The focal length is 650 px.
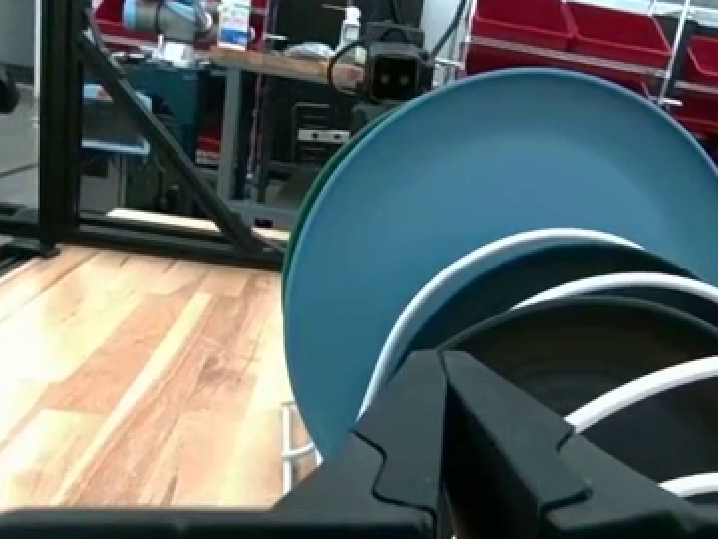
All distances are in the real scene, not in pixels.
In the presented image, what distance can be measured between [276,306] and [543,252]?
0.42 metres

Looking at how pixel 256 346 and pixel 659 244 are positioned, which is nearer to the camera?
pixel 659 244

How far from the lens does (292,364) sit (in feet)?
1.07

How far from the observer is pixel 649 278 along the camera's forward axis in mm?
237

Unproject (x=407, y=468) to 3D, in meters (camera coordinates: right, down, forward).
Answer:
(0.005, 0.020, 0.064)

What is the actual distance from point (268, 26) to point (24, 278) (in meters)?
3.85

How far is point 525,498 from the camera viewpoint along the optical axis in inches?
2.41

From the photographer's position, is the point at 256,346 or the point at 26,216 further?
the point at 26,216

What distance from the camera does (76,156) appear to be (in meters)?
0.73

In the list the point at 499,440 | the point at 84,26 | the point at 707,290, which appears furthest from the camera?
the point at 84,26

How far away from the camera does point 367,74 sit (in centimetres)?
61.4

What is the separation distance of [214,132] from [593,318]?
2.73 m

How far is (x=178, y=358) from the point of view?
1.741 ft

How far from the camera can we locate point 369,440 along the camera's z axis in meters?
0.07

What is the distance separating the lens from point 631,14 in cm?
343.1

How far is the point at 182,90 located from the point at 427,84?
2013 millimetres

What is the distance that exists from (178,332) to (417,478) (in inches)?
21.22

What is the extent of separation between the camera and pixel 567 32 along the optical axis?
10.986 feet

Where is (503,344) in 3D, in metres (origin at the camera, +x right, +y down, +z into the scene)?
(0.051, 0.026, 0.226)

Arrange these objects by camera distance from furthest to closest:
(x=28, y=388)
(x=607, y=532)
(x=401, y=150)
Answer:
(x=28, y=388)
(x=401, y=150)
(x=607, y=532)

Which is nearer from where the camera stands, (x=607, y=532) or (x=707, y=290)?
(x=607, y=532)

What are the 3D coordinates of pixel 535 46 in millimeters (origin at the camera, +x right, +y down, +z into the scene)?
(944, -1190, 3377)

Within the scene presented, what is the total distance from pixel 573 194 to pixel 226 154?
2.37m
